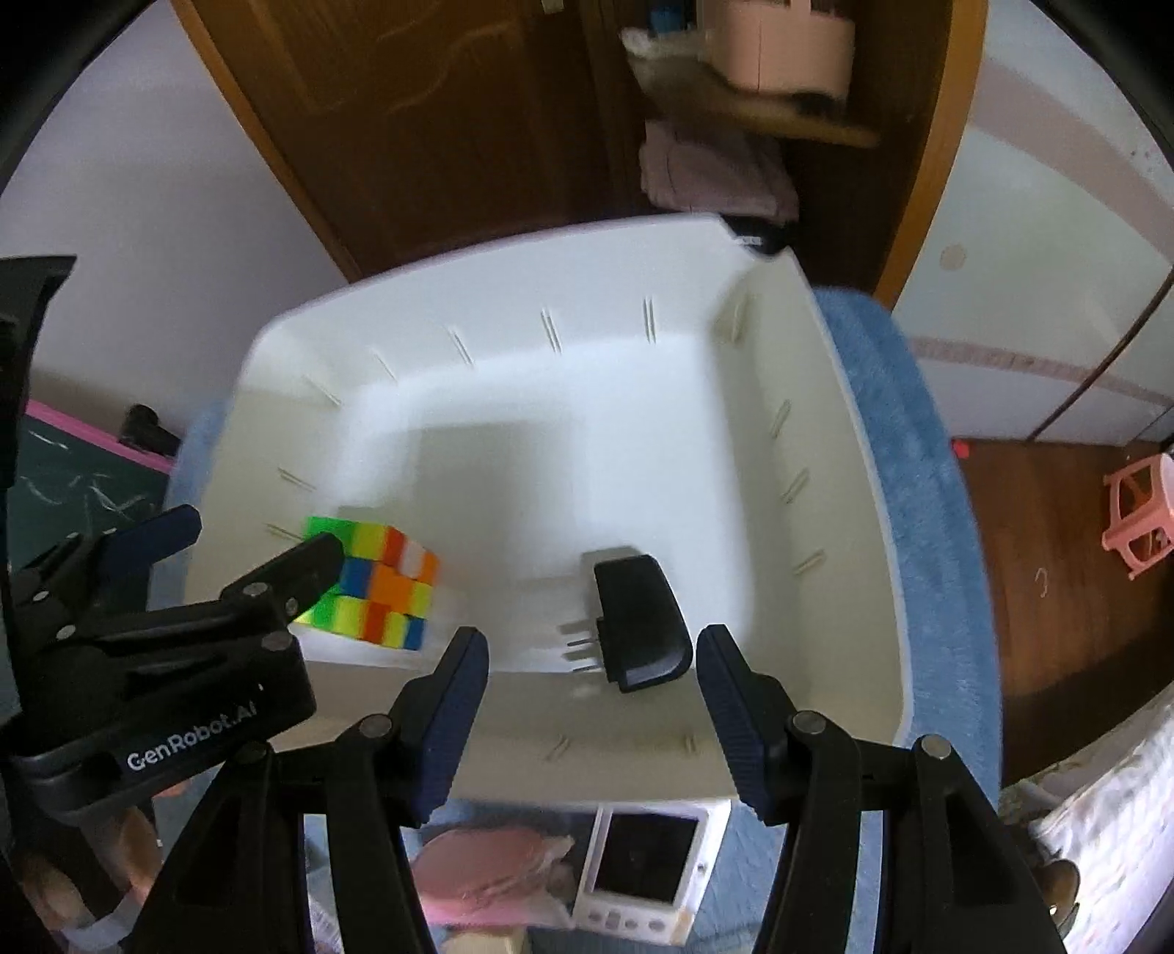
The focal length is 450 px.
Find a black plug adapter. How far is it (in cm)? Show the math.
Pixel: (639, 621)
Edge pixels: (623, 557), (655, 686)
Size in pixels = sqrt((655 - 623)^2 + (686 - 557)^2) = 133 px
Real size: about 5.5 cm
Distance from the camera = focal length * real size / size in pixels = 450 * 5.5 / 133 = 18.6 cm
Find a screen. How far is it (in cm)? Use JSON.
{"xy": [646, 874], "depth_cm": 15.1}
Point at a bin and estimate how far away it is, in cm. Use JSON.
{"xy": [838, 386], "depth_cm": 15.0}
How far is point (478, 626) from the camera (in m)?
0.211
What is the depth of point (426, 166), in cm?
77.7
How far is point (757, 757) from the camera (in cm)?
7.2
